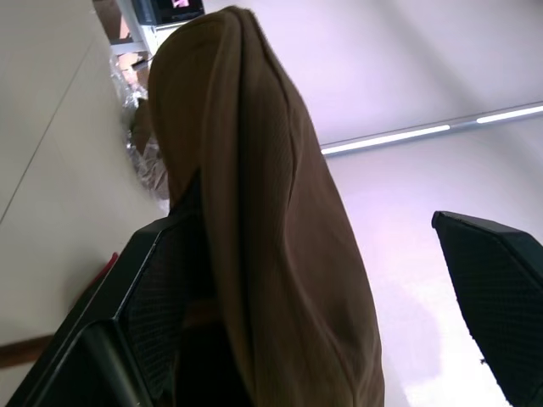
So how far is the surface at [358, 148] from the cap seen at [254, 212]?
roughly 96.5 centimetres
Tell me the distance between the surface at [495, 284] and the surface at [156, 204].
Straight line: 63.2 centimetres.
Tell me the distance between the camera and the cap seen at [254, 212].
I'd estimate 7.8 centimetres.
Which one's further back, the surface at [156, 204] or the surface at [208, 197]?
I'd go with the surface at [156, 204].
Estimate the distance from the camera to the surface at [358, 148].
About 99.0 centimetres from the camera.
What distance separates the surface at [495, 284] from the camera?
Maybe 7.4 centimetres.
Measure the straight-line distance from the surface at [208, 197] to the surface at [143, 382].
About 4.0 centimetres.
